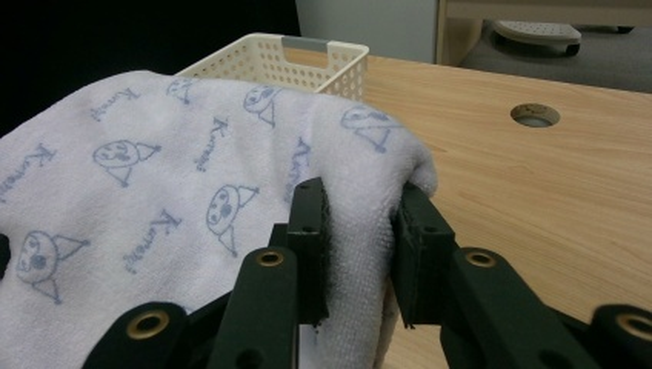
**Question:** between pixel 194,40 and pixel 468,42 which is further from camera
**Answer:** pixel 468,42

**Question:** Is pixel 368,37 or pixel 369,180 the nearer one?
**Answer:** pixel 369,180

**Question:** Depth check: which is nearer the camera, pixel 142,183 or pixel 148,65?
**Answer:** pixel 142,183

